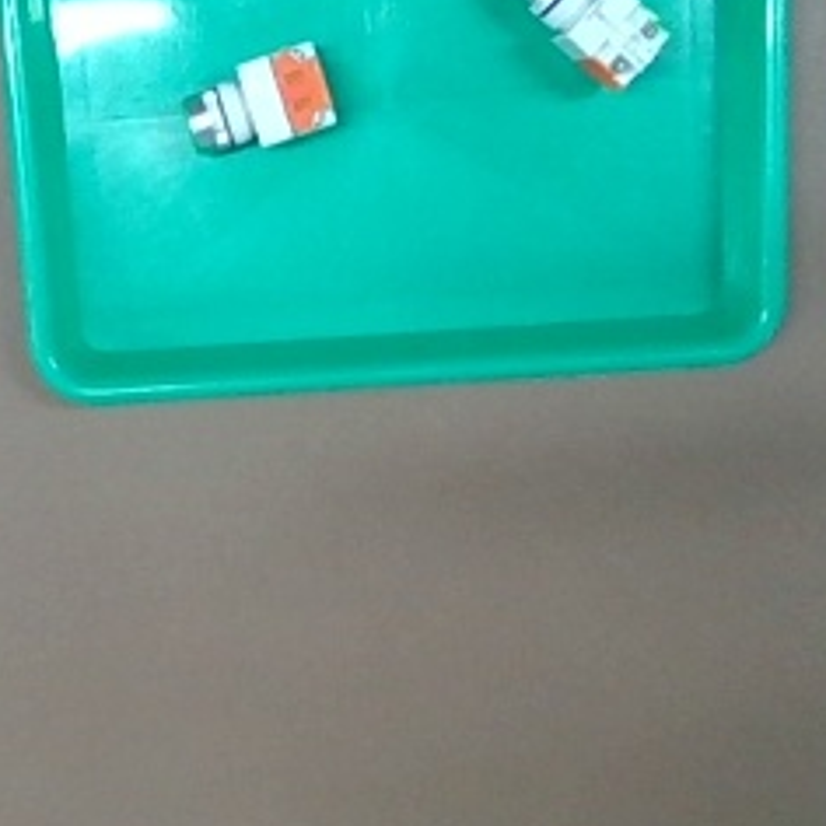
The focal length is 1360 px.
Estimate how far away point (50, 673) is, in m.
0.669
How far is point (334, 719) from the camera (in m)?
0.669
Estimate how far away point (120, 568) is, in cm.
65.6
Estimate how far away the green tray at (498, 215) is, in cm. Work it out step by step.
Actual size ~ 33.3 cm
Edge pixels: (12, 121), (786, 57)
Apparent size = sqrt((786 - 12)**2 + (121 - 57)**2) = 777 px
Depth = focal length * actual size / apparent size = 1360 * 33.3 / 777 = 58.3 cm
